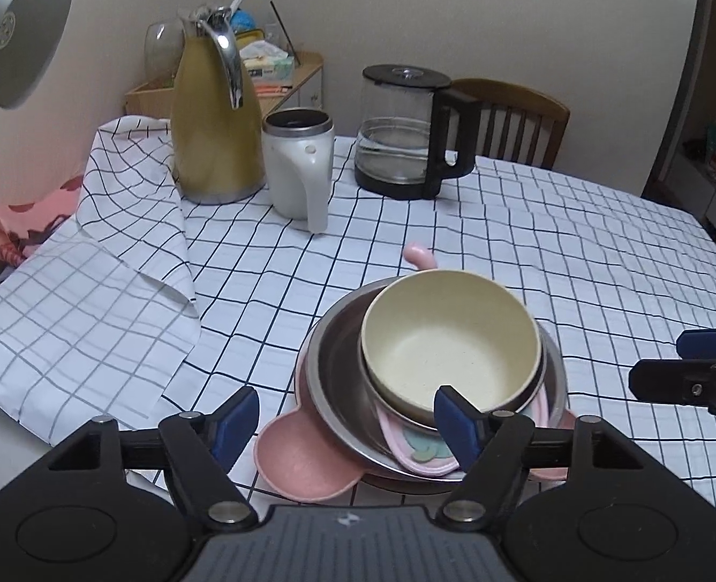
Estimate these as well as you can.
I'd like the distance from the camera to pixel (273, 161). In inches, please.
around 18.2 inches
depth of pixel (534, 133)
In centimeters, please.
around 120.8 centimeters
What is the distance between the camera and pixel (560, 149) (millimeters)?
around 1242 millimeters
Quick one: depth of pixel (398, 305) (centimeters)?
around 27.1 centimeters
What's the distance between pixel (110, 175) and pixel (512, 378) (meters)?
around 0.616 meters
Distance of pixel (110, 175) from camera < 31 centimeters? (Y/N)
N
